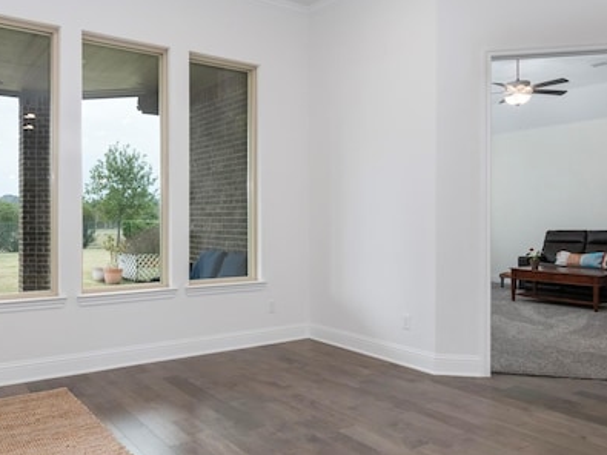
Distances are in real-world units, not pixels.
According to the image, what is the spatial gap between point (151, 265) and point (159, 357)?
0.75 m

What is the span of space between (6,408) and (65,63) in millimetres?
2405

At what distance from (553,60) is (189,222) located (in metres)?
5.55

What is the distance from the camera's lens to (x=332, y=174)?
5.06m

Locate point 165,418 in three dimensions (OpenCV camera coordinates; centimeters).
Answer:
(-79, 110, 303)

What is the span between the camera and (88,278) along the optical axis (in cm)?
399

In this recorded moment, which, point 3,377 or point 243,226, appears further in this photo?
point 243,226

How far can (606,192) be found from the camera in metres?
9.15

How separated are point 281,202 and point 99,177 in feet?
5.66

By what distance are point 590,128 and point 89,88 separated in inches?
321

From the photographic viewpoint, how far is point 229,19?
4.76 meters

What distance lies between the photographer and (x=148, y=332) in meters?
4.24

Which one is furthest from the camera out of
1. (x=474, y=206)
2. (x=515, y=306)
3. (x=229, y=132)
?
(x=515, y=306)

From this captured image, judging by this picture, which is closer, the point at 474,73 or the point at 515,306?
the point at 474,73

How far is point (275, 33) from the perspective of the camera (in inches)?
200

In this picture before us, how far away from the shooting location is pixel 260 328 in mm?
4939

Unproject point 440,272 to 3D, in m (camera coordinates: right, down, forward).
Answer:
(1.01, 0.34, 4.19)

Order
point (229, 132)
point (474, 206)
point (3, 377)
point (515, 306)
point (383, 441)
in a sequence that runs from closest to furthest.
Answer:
1. point (383, 441)
2. point (3, 377)
3. point (474, 206)
4. point (229, 132)
5. point (515, 306)

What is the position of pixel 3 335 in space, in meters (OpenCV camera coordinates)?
(-2.06, 0.75, 3.54)

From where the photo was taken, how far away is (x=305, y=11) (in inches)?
208

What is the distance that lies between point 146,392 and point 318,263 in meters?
2.21

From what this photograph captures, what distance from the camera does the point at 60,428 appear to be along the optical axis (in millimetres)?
2820
